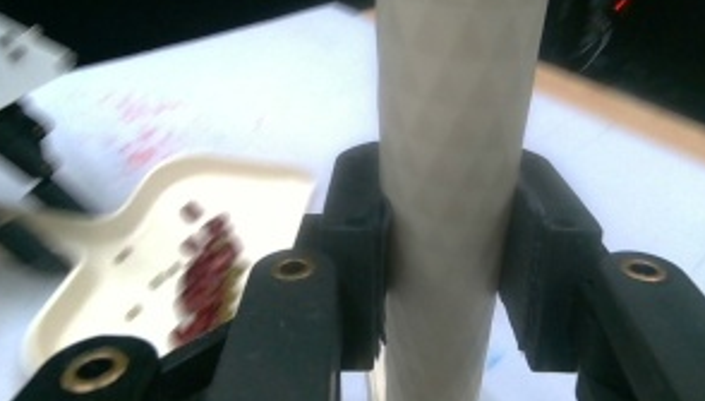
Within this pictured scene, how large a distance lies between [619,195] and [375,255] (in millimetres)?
344

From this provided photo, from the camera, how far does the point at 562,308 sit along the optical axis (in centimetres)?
7.6

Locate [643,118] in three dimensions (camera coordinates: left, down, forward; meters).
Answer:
(-0.283, -0.079, 0.479)

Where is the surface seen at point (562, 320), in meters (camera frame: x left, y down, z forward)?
(-0.032, 0.018, 0.077)

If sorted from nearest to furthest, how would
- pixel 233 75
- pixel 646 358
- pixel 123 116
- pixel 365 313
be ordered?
pixel 646 358
pixel 365 313
pixel 123 116
pixel 233 75

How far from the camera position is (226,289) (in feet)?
0.983

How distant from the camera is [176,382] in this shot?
68mm

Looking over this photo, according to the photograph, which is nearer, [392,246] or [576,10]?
[392,246]

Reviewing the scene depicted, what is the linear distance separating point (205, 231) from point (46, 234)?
0.285 feet

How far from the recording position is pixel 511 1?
6.4 centimetres

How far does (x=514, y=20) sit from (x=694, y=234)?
339 mm

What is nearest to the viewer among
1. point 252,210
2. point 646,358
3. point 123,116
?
point 646,358

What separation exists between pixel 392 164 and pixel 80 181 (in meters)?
0.356

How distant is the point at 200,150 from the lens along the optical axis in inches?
16.10

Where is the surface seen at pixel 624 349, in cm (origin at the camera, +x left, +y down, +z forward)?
(-3.2, 1.8, 6.0)

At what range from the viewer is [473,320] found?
0.095m

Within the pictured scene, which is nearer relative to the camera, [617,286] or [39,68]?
[617,286]

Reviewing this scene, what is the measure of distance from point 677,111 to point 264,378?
6.654 feet

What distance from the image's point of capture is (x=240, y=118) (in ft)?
1.461

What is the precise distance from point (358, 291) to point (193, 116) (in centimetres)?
40.1

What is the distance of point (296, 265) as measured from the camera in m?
0.074

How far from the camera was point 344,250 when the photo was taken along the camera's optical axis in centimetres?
7.7

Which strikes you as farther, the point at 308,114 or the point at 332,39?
the point at 332,39
